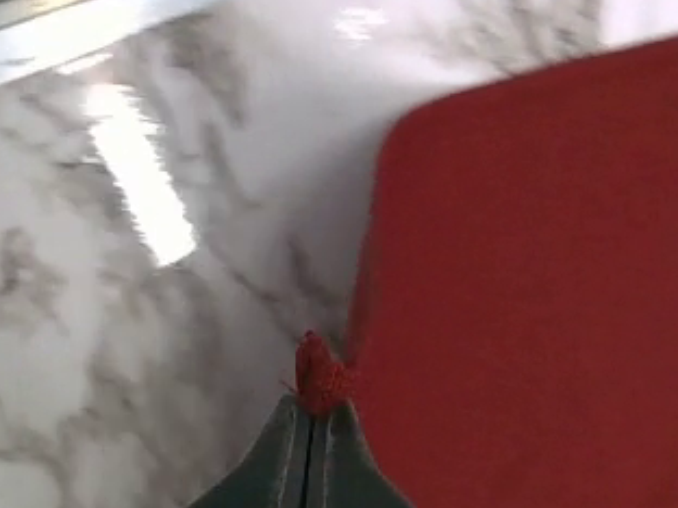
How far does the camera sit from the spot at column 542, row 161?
around 33.7 cm
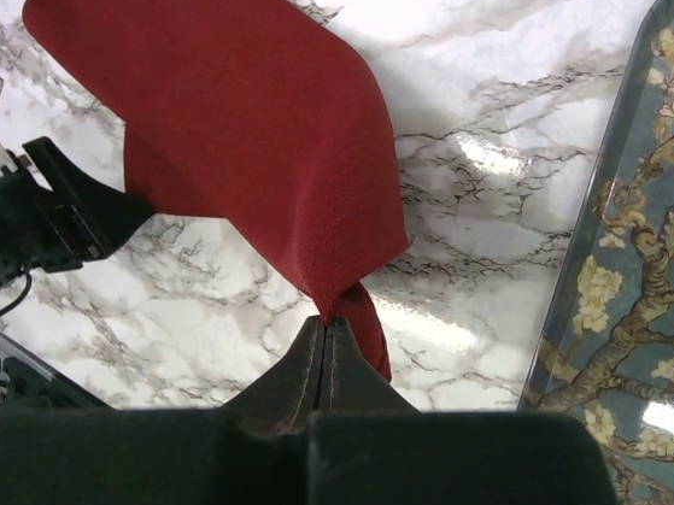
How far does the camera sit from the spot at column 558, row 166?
around 28.3 cm
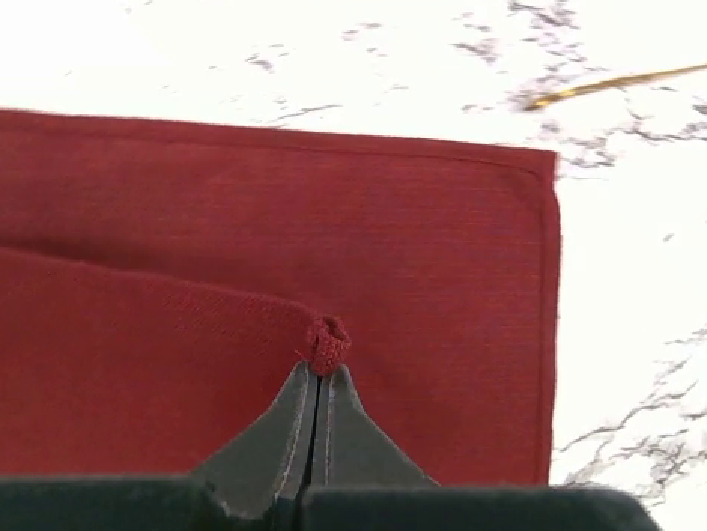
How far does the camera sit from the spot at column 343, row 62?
around 27.6 cm
